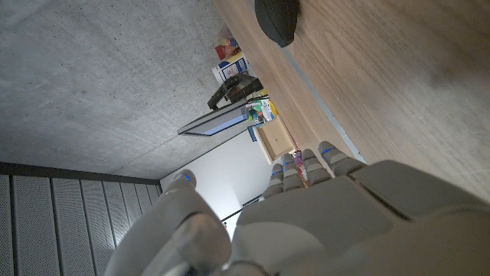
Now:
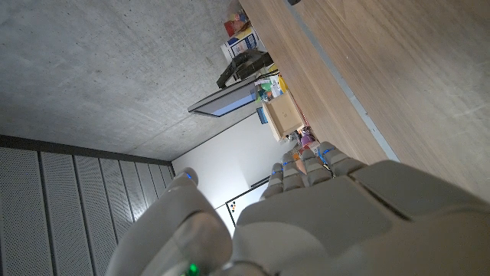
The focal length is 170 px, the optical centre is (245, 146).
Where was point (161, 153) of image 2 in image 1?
[149, 172]
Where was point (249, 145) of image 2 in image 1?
[240, 162]
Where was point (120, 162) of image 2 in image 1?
[104, 183]
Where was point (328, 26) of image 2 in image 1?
[317, 67]
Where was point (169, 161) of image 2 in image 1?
[157, 180]
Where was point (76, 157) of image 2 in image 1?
[55, 179]
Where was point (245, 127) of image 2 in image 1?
[236, 145]
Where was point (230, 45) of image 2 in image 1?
[221, 68]
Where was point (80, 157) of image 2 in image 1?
[59, 179]
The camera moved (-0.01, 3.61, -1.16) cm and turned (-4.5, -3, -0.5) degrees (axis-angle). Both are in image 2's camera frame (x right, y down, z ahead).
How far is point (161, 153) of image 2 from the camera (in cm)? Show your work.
Match in image 1: (149, 172)
Lens distortion: small
With the camera's turn undone = (149, 172) rotated by (4.5, 3, 0.5) degrees = (161, 157)
Parallax in y = 157 − 153 = 4 px, too small to triangulate
Depth by eye ≈ 228.7 cm
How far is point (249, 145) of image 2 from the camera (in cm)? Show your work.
Match in image 1: (240, 162)
Lens distortion: small
With the camera's turn undone = (240, 162) rotated by (4.5, 3, 0.5) degrees = (249, 149)
Parallax in y = 149 − 145 = 4 px, too small to triangulate
Depth by eye ≈ 245.7 cm
